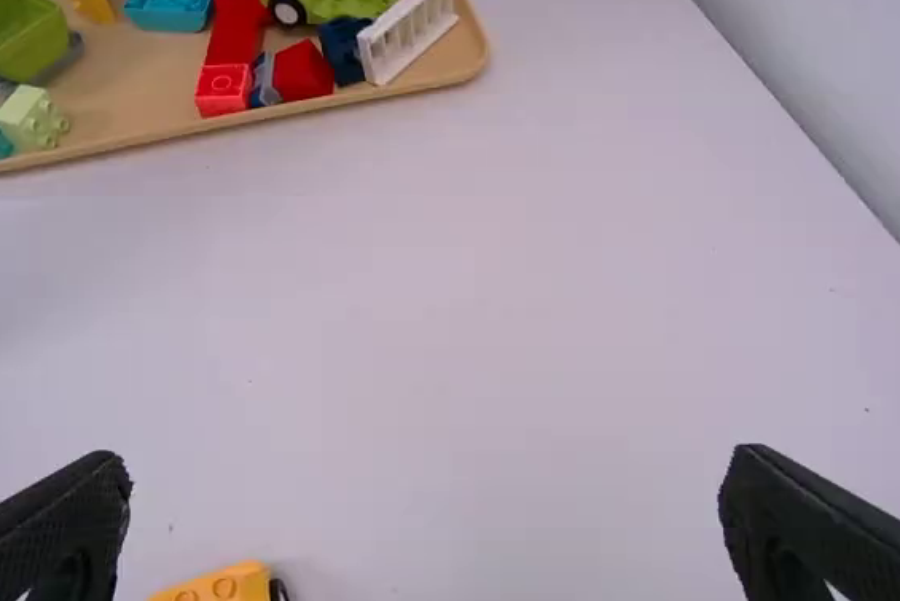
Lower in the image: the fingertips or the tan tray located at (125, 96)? the fingertips
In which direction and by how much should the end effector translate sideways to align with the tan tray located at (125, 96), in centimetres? left: 21.6
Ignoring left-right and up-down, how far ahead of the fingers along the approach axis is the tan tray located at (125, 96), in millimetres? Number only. 375
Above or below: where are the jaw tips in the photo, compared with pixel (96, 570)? above
